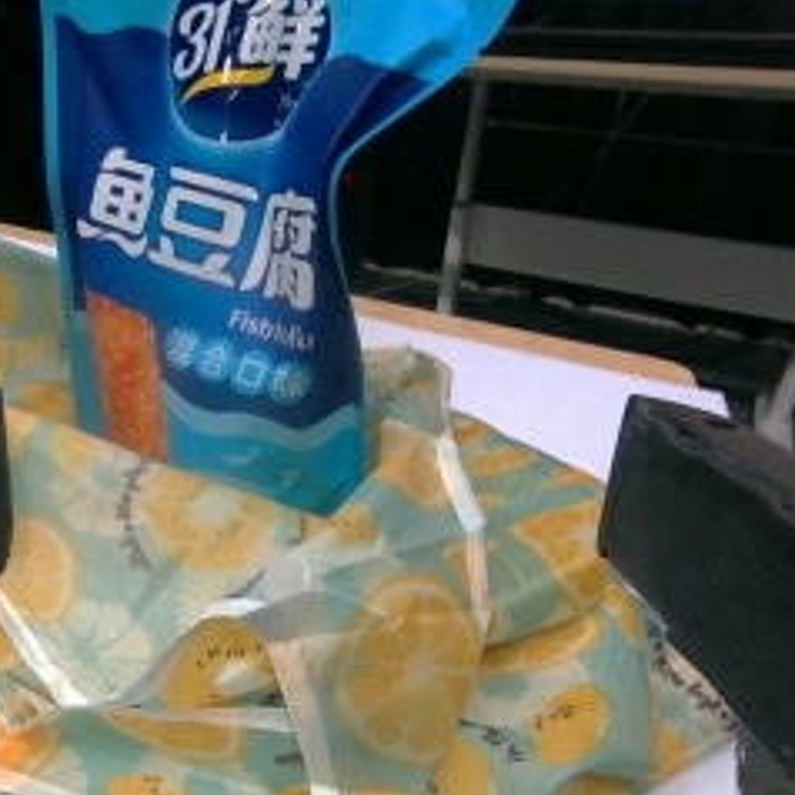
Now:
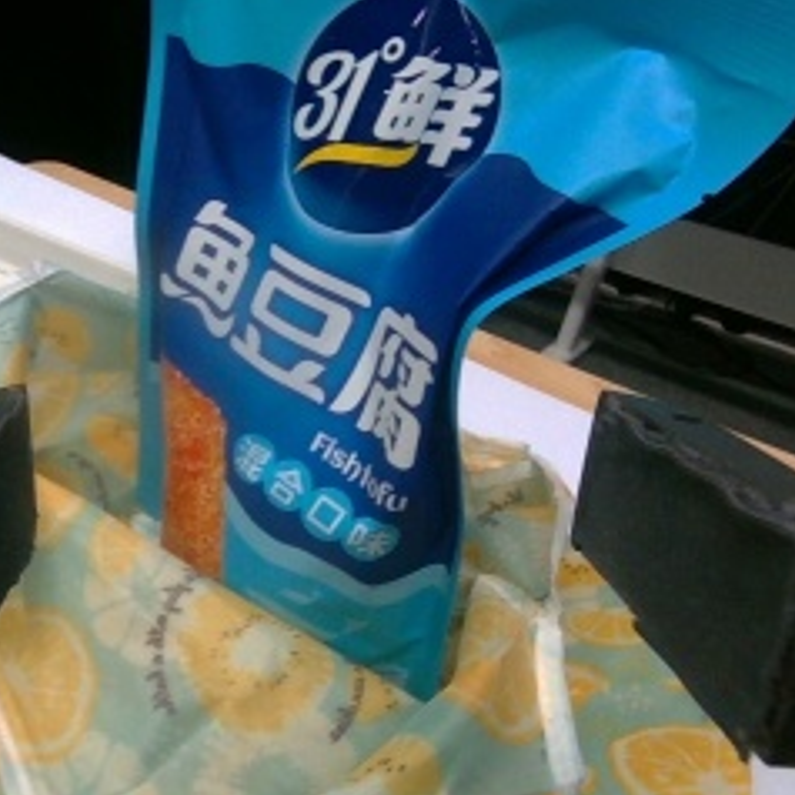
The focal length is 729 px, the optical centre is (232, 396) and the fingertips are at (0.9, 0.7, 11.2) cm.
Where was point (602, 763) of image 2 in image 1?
[504, 535]
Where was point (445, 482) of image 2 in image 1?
[340, 317]
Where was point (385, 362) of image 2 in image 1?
[278, 235]
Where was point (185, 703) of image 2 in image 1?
[158, 558]
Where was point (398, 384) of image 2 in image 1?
[290, 245]
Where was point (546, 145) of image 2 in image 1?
[368, 39]
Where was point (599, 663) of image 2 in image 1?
[495, 487]
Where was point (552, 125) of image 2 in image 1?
[370, 23]
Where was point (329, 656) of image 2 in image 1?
[273, 505]
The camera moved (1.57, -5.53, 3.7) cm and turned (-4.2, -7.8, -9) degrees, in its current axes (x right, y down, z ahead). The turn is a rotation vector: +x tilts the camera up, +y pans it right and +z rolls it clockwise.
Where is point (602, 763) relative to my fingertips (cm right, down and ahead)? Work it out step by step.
Same point in image 1: (504, 535)
Lens distortion: small
With the camera's turn undone = (504, 535) rotated by (4.2, 7.8, 9) degrees = (596, 538)
Shift in y = 538 - 763 = -225 px
Pixels from centre = 538 - 396 = 142 px
Depth = (focal length * move down - pixels from centre * move ahead) / shift = (729 * (-5.53) - 142 * 3.7) / (-225) = (-4031.37 - 525.4) / (-225) = -4556.77 / (-225) = 20.3 cm
Right of the camera = (x - centre x) * depth / focal length = (602 - 232) * 20.3 / 729 = 10.3 cm
Down from the camera = (y - centre y) * depth / focal length = (763 - 396) * 20.3 / 729 = 10.2 cm
From the fingertips = (right, down, depth) - fingertips = (10.3, 10.2, 20.3) - (0.9, 0.7, 11.2) = (9.4, 9.5, 9.1) cm
If I closed now, would that point be between the fingertips? no
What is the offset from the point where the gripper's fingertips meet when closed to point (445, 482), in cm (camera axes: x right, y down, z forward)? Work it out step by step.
Same point in image 1: (340, 317)
Lens distortion: small
With the camera's turn undone = (340, 317) rotated by (4.2, 7.8, 9) degrees = (461, 286)
Shift in y = 286 - 482 = -196 px
Pixels from centre = 286 - 396 = -110 px
Depth = (focal length * move down - pixels from centre * move ahead) / shift = (729 * (-5.53) - (-110) * 3.7) / (-196) = (-4031.37 - (-407)) / (-196) = -3624.37 / (-196) = 18.5 cm
Right of the camera = (x - centre x) * depth / focal length = (445 - 232) * 18.5 / 729 = 5.4 cm
Down from the camera = (y - centre y) * depth / focal length = (482 - 396) * 18.5 / 729 = 2.2 cm
From the fingertips = (right, down, depth) - fingertips = (5.4, 2.2, 18.5) - (0.9, 0.7, 11.2) = (4.5, 1.5, 7.3) cm
If I closed now, would that point be between the fingertips? no
